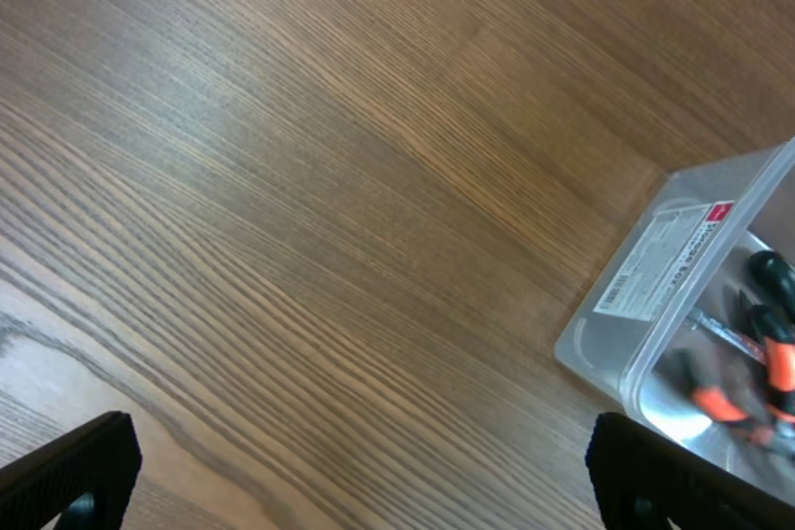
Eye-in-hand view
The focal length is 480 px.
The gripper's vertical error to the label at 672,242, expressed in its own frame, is 3.5 centimeters down.
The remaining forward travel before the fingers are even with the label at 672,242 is 18.1 centimeters.
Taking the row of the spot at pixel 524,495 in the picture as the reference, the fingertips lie above it.
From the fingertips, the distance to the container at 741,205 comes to 24.2 centimeters.
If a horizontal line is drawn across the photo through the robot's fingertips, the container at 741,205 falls above it.
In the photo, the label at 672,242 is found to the right of the gripper.
